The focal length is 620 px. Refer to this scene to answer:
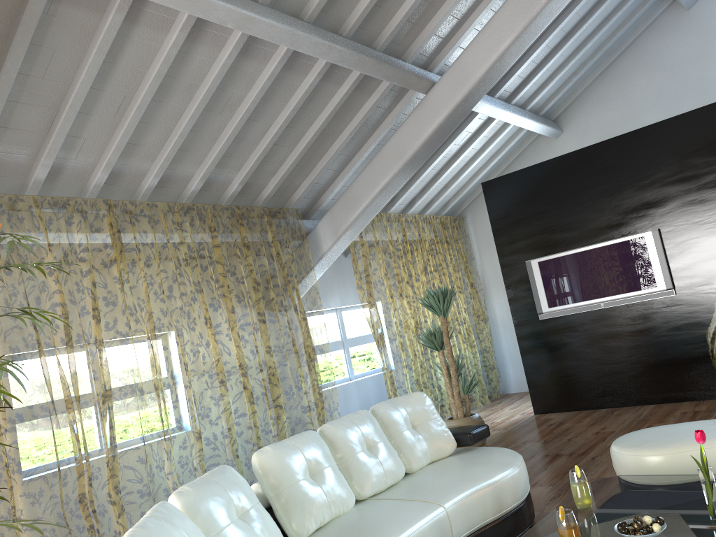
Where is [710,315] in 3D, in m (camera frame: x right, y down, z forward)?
(3.19, 0.43, 5.62)

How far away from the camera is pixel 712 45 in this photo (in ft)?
22.9

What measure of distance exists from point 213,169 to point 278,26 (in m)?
1.60

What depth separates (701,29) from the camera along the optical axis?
703 centimetres

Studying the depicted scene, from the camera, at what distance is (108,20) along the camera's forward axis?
3.51 meters

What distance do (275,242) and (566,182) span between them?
10.4 metres

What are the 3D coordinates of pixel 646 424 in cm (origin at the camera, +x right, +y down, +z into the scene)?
(244, 131, 524)

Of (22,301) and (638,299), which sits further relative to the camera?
(22,301)

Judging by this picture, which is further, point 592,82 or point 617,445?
point 592,82

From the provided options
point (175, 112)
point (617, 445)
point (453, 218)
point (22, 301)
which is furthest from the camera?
point (453, 218)

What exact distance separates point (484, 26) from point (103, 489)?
751 cm

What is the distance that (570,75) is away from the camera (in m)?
7.41

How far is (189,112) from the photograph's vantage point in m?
4.45

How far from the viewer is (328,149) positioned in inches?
232

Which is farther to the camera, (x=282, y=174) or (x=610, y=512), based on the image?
(x=282, y=174)

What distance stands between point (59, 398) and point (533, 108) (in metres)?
7.59

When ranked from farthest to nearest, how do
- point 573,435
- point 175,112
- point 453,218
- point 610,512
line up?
point 453,218
point 573,435
point 175,112
point 610,512

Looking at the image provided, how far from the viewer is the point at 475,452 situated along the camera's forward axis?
147 inches

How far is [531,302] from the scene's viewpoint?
6.65 metres

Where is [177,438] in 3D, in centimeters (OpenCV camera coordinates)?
(-260, 245, 894)

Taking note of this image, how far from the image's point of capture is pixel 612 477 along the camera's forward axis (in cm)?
298

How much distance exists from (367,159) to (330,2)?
86.5 inches

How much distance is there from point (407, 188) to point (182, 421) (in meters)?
4.73
